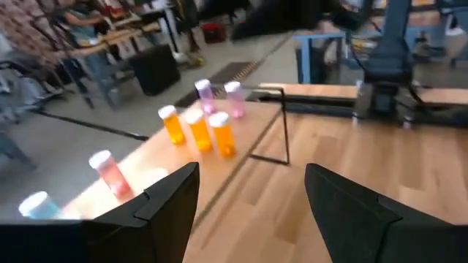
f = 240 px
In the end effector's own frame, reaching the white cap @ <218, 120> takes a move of 3.4 centimeters to the left, 3.6 centimeters down and 20.8 centimeters forward.
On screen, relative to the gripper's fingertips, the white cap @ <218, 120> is higher.
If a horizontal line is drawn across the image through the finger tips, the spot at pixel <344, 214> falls below it.
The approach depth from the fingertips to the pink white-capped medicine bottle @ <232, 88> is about 30.8 centimeters.
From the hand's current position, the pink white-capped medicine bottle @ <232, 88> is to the left.
